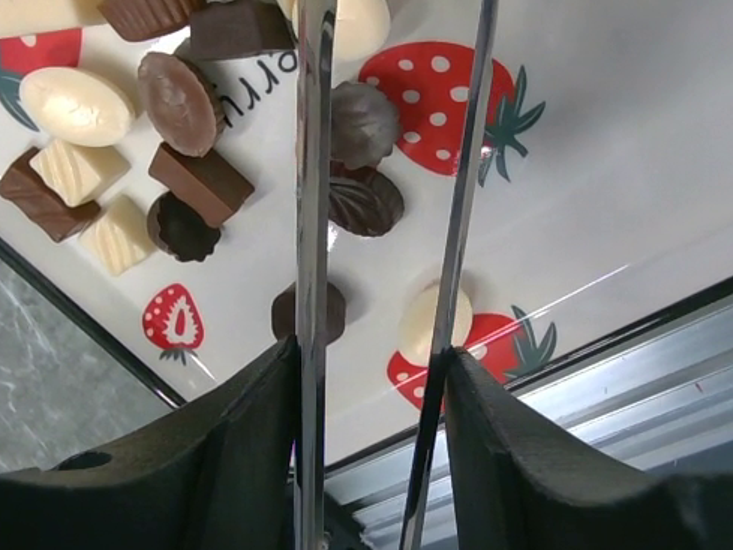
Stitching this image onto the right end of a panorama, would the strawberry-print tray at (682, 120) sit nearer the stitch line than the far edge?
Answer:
no
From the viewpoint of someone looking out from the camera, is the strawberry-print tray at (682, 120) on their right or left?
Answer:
right
